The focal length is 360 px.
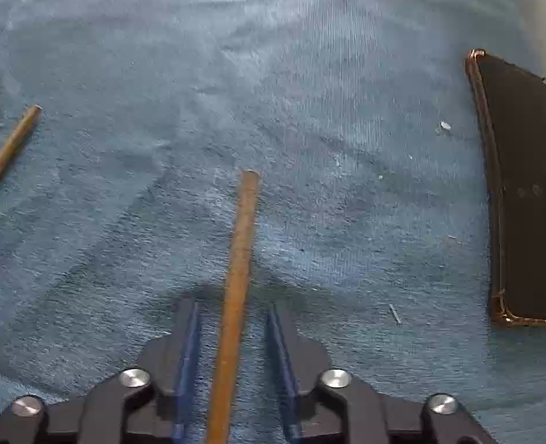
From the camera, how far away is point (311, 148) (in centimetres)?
15.1

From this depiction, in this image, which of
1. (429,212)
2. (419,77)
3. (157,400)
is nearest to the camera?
(157,400)

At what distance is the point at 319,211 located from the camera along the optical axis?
5.63 inches

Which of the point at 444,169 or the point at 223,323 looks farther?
the point at 444,169

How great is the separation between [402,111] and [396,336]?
0.11 metres

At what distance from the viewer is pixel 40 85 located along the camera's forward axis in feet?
0.49

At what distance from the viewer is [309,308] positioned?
13.0 centimetres

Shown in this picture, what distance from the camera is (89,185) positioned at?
0.14 metres

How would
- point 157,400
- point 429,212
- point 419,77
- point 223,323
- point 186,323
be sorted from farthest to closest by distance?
point 419,77
point 429,212
point 223,323
point 186,323
point 157,400

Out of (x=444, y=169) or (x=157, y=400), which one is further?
(x=444, y=169)

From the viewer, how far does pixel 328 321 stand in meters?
0.13

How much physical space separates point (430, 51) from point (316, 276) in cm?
15.4

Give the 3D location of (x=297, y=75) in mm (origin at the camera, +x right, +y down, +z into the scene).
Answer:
(13, -71, 163)

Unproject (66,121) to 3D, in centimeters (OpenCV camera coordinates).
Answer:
(-9.6, -4.8, 14.3)

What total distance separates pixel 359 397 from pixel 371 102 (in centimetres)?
13.7

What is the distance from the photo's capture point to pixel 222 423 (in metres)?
0.11

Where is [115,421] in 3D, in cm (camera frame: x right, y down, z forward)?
(-3.1, 4.1, 5.9)

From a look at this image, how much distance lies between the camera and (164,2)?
0.568ft

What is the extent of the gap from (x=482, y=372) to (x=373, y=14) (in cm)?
20.3

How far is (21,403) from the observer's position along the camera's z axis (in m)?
0.06

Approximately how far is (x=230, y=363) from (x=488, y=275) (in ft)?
0.40

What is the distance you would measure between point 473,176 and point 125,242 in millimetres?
164

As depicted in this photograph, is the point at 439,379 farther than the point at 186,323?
Yes
